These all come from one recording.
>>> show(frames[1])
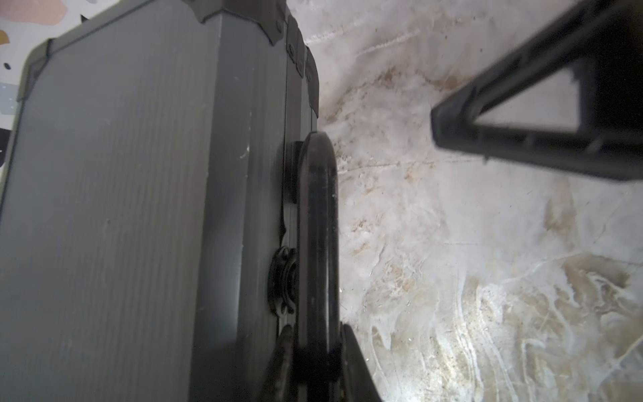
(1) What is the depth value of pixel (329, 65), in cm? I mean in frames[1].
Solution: About 24.2 cm.
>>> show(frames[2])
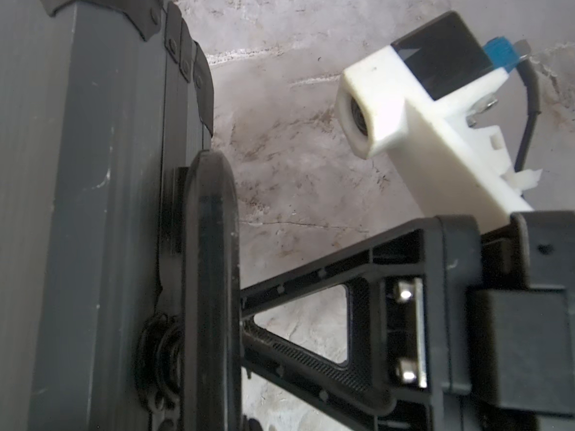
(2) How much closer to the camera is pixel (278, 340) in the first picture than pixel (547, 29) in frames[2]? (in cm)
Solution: 28.6 cm.
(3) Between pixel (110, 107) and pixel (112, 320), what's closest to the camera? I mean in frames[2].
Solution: Pixel (112, 320).
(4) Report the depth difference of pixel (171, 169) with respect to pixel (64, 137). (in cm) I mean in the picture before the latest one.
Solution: About -3.5 cm.
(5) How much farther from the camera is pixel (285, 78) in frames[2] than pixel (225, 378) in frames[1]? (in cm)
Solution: 22.6 cm.
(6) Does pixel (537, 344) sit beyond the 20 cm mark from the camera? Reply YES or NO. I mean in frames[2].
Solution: NO.
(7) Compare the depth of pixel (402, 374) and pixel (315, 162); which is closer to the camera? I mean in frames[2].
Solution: Pixel (402, 374).
